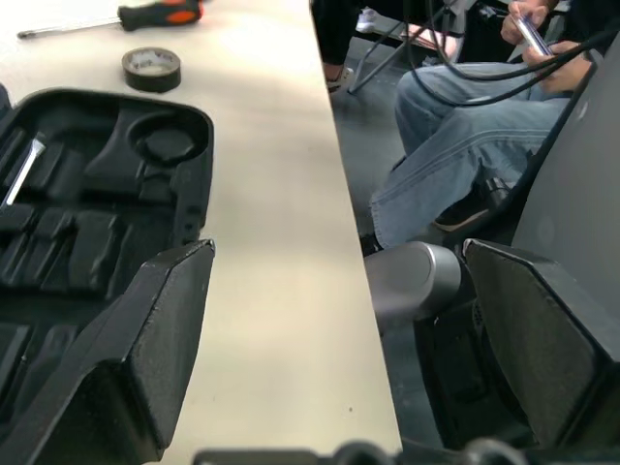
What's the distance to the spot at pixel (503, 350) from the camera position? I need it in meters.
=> ~0.085 meters
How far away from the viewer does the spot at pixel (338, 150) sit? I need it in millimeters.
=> ~339 millimeters
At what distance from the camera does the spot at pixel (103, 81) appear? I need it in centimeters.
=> ~32.6 centimeters
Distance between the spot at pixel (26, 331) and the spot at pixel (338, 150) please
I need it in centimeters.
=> ~25.5 centimeters
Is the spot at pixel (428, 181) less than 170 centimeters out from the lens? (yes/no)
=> yes
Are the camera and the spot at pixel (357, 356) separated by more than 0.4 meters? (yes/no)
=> no
